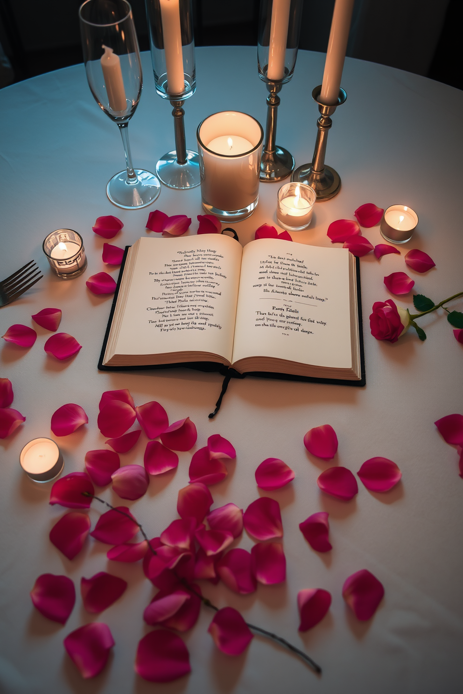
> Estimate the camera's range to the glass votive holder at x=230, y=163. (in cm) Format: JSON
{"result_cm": 64.5}
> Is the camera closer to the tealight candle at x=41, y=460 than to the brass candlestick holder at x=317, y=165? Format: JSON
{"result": true}
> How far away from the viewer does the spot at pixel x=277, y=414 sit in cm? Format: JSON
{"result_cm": 57.6}
